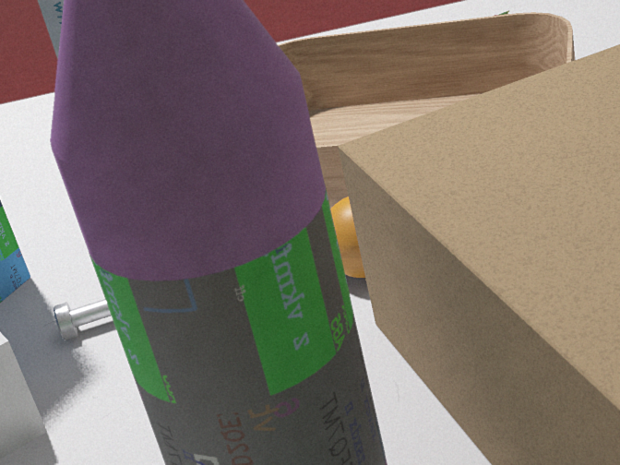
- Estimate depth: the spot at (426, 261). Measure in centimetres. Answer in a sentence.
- The spot at (426, 261) sits about 41.4 centimeters away.
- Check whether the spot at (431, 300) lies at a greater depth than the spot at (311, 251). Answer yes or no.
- yes
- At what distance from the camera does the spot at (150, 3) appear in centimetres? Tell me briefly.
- 28.1 centimeters, roughly.
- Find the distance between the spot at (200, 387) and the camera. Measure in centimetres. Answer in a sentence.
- It's roughly 32.5 centimeters from the lens.
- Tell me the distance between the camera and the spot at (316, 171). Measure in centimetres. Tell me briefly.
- Close to 32.2 centimeters.
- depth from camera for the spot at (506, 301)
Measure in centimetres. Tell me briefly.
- About 35.2 centimeters.
